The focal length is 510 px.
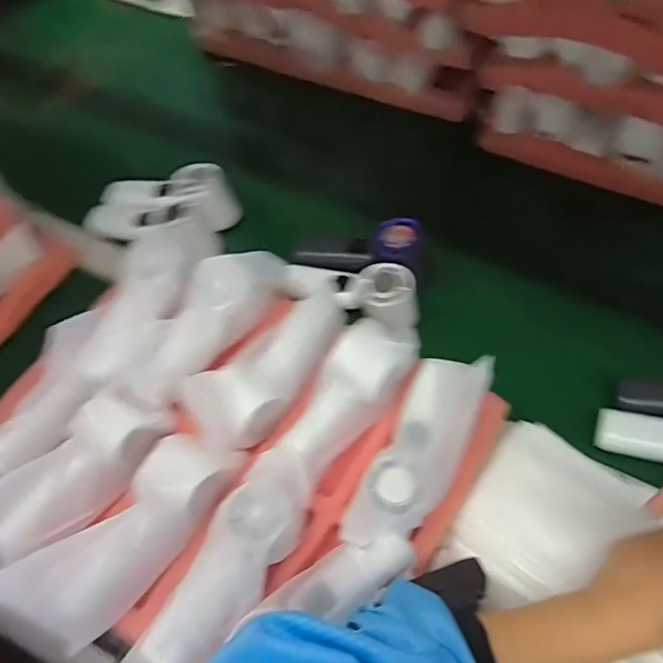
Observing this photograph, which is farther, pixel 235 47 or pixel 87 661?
pixel 235 47

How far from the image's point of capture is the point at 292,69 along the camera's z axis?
0.821 meters

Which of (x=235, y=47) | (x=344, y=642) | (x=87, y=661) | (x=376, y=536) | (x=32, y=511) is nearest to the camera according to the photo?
(x=344, y=642)

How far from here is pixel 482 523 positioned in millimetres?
416

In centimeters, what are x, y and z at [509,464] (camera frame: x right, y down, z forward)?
(15.6, 11.7, 41.7)

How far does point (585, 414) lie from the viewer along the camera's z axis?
0.471m

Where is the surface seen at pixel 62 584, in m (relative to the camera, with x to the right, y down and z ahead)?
(-0.200, 0.195, 0.397)

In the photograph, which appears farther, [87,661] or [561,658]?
[87,661]

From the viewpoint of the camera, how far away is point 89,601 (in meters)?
0.402

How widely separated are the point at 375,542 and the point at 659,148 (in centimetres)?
54.4

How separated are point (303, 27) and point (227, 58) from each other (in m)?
0.165

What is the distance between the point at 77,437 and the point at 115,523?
0.293ft

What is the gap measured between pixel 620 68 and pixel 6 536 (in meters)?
0.719

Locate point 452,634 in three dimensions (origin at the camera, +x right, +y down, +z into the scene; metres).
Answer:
(0.078, 0.197, 0.298)

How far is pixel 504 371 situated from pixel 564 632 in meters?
0.274

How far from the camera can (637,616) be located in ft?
1.011

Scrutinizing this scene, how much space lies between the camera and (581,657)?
0.313m

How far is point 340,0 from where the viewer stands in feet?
2.378

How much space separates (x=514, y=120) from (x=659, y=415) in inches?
15.66

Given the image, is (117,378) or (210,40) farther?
(210,40)

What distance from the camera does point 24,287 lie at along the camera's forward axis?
682 millimetres

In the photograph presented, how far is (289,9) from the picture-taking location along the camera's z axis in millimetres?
775

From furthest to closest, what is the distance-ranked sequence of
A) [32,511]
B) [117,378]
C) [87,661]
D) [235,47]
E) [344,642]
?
[235,47], [87,661], [117,378], [32,511], [344,642]
